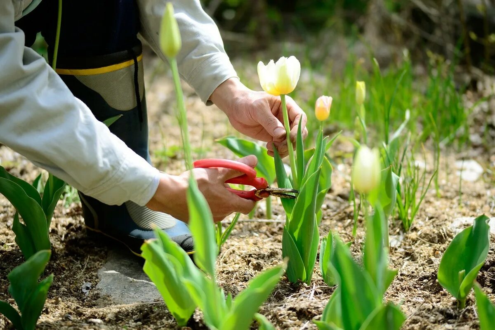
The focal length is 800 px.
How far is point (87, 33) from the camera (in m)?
1.348
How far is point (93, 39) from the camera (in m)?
1.348
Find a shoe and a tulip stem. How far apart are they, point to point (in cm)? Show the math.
Shoe: at (131, 128), depth ≈ 143.7 cm
Tulip stem: at (182, 114), depth ≈ 103.1 cm
Offset in the image plane ≈ 12.4 cm
Depth offset = 143.7 - 103.1 = 40.6 cm
Distance = sqrt(offset in the image plane^2 + depth offset^2) = sqrt(12.4^2 + 40.6^2) = 42.5 cm
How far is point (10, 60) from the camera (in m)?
1.111
